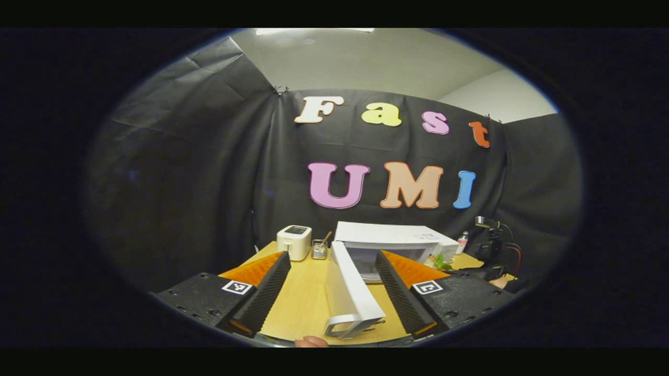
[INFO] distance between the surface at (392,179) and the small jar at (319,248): 55.3 cm
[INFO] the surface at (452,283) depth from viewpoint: 6.0 cm
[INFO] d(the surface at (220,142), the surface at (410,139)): 95.3 cm
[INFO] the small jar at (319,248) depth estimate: 80.8 cm
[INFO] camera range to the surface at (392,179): 82.2 cm
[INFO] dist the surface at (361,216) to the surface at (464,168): 71.7 cm
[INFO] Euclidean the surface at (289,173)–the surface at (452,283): 87.1 cm
